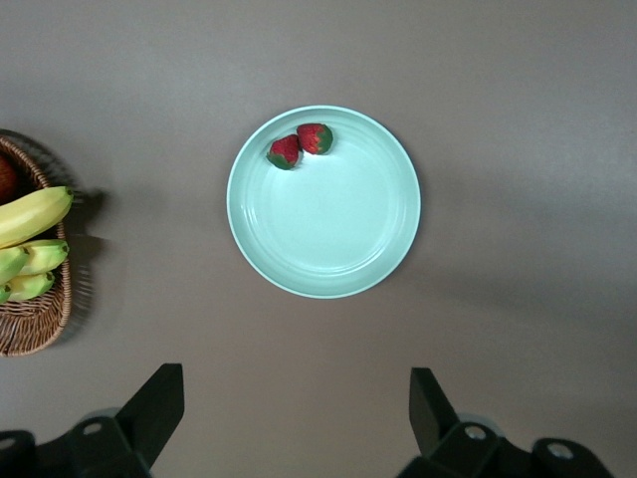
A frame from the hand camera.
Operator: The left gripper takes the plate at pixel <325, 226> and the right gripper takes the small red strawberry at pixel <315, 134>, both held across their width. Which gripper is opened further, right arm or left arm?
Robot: left arm
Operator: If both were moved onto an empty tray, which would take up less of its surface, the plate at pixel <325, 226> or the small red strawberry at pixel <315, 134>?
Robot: the small red strawberry
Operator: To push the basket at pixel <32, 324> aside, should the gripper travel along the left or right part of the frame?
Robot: left
